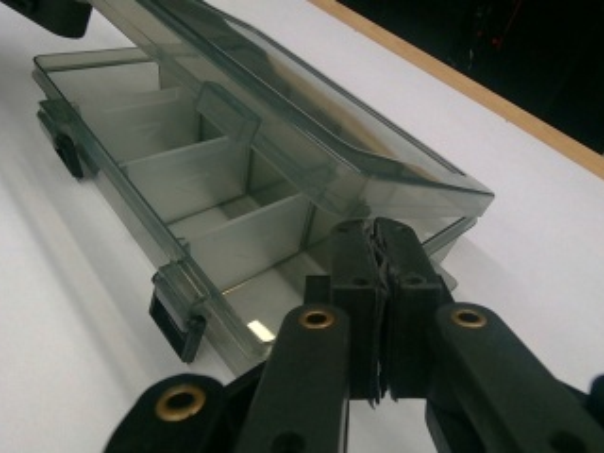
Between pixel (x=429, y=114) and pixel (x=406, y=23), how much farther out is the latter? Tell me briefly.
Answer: Pixel (x=406, y=23) is 110.8 centimeters farther back.
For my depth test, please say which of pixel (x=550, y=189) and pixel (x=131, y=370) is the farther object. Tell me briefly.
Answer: I think pixel (x=550, y=189).
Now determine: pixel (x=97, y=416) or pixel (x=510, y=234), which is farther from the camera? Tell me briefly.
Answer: It would be pixel (x=510, y=234).
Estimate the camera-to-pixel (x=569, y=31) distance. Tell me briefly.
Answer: Looks like 141.5 centimeters.
